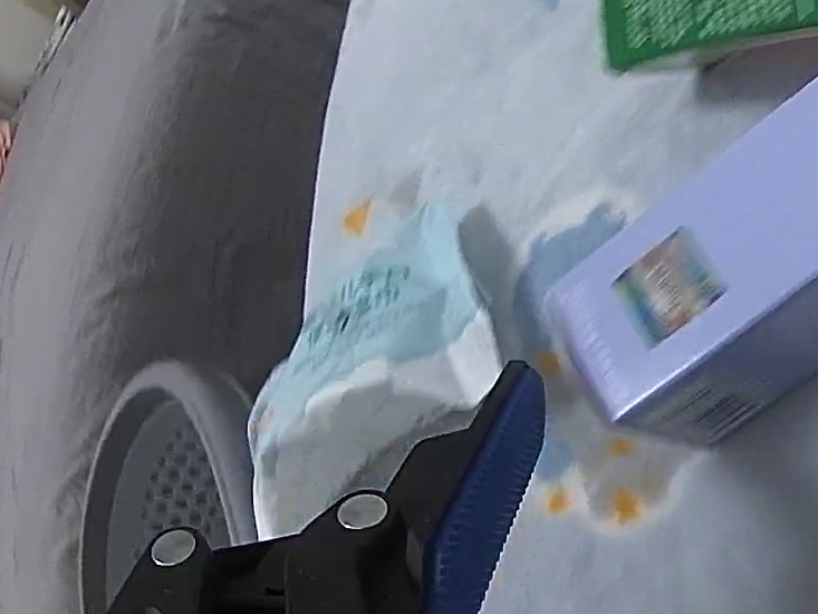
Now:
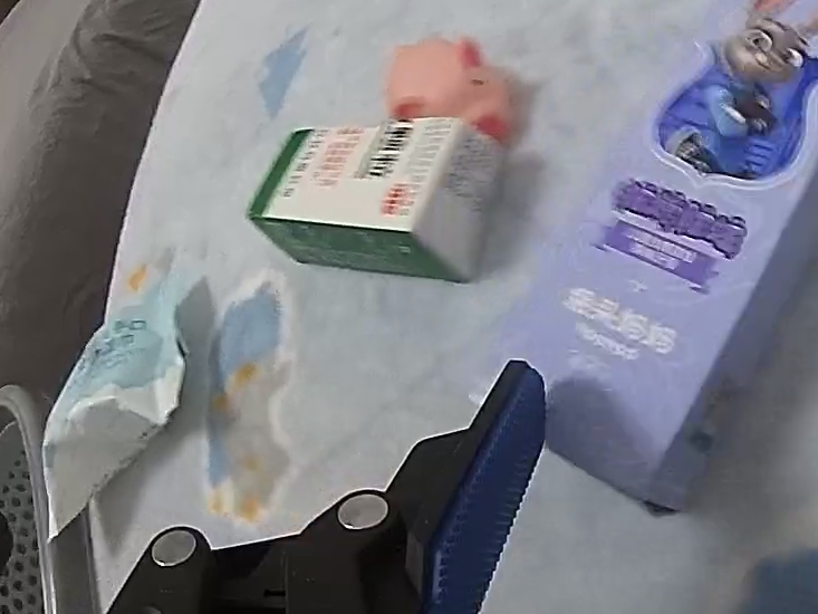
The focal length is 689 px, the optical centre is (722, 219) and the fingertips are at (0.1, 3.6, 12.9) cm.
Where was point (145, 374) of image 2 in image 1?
[429, 339]
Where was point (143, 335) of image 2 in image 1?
[411, 286]
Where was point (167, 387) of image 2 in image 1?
[471, 354]
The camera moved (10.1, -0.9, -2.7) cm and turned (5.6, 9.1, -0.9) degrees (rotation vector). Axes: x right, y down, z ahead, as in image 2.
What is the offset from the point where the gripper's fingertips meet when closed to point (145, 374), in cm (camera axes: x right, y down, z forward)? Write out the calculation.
Match in image 1: (429, 339)
Lens distortion: too large to triangulate
Depth ~ 17.1 cm
Right of the camera ~ -20.0 cm
Down from the camera ~ 5.4 cm
From the fingertips = (right, down, depth) - fingertips = (-20.0, 5.4, 17.1) - (0.1, 3.6, 12.9) = (-20.1, 1.8, 4.2) cm
Is that point where the fingertips would close? no
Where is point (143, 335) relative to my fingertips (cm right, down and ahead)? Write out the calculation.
Match in image 1: (411, 286)
Lens distortion: too large to triangulate
Depth ~ 18.2 cm
Right of the camera ~ -21.2 cm
Down from the camera ~ 4.2 cm
From the fingertips = (right, down, depth) - fingertips = (-21.2, 4.2, 18.2) - (0.1, 3.6, 12.9) = (-21.3, 0.6, 5.3) cm
Is that point where the fingertips would close? no
